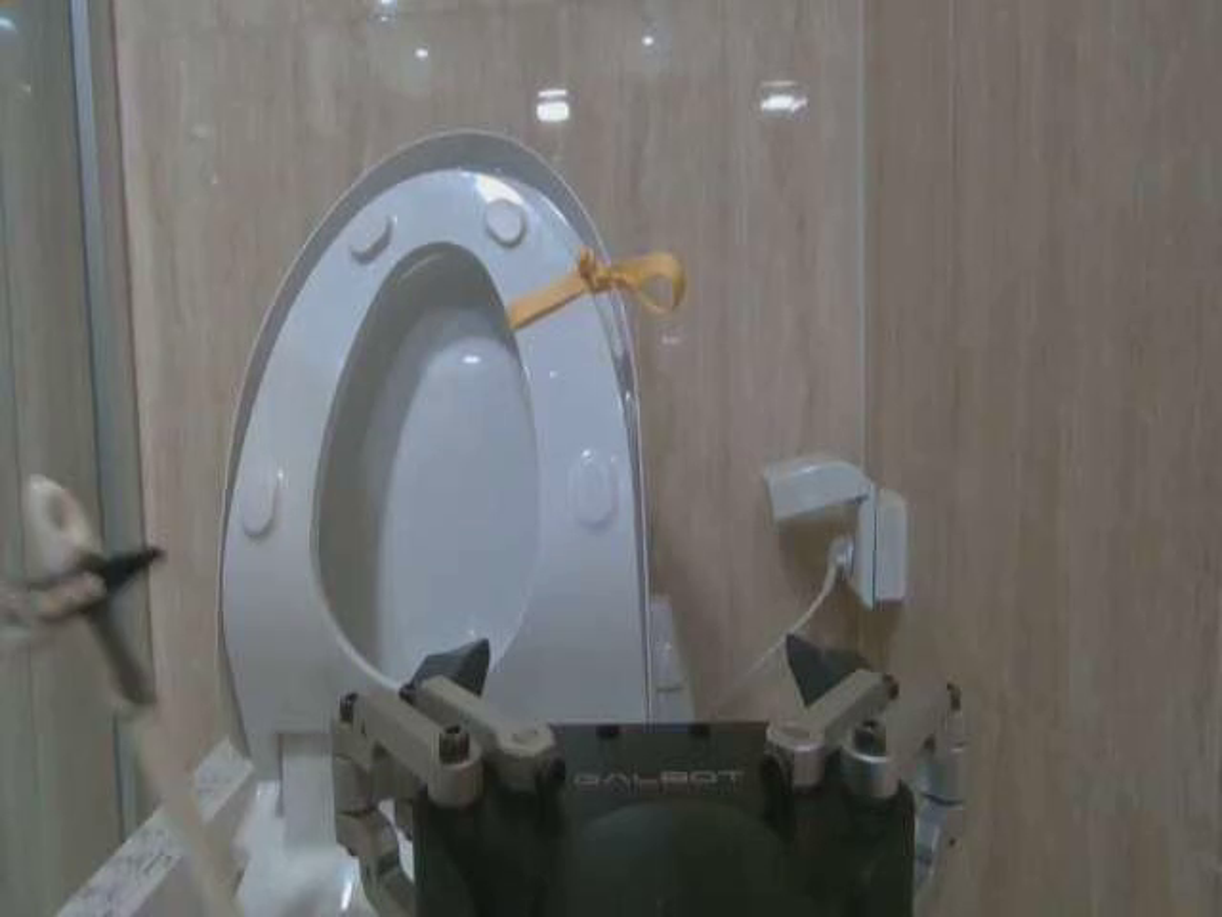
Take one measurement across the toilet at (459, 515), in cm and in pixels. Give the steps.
Physical size: about 37.0 cm
Edge pixels: (224, 536), (642, 500)
Apparent size = sqrt((642 - 224)^2 + (536 - 500)^2) = 420 px
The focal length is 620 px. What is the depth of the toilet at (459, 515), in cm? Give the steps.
Depth = focal length * physical size / apparent size = 620 * 37.0 / 420 = 54.6 cm
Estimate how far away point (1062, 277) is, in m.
0.412
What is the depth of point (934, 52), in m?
0.609
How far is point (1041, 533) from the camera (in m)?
0.434
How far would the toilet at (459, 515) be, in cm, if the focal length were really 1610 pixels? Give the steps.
Depth = focal length * physical size / apparent size = 1610 * 37.0 / 420 = 141.8 cm
